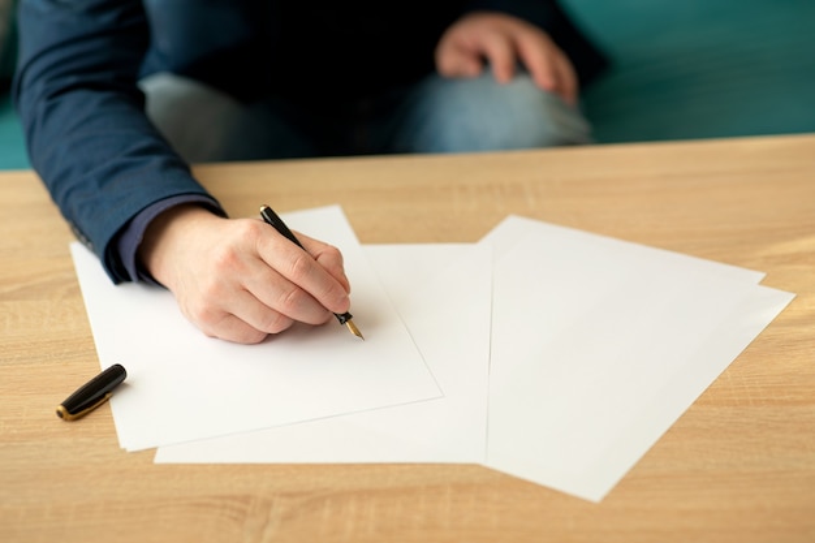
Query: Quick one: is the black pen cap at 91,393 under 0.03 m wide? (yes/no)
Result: Yes.
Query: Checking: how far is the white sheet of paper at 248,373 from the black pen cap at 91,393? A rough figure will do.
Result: They're about 0.10 m apart.
